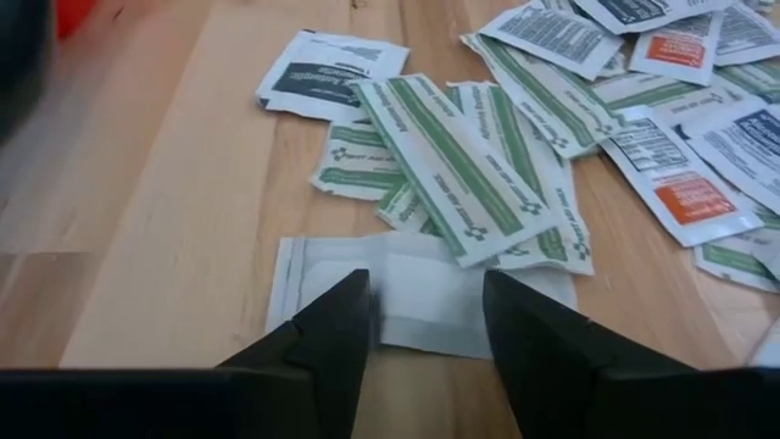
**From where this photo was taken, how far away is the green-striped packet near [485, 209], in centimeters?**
About 10.7 centimeters

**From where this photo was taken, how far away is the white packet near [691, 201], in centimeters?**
About 11.4 centimeters

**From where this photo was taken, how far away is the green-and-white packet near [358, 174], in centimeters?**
About 11.7 centimeters

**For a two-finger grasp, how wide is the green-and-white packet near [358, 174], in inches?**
About 1.0 inches

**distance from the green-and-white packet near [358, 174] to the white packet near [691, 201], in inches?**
About 3.9 inches

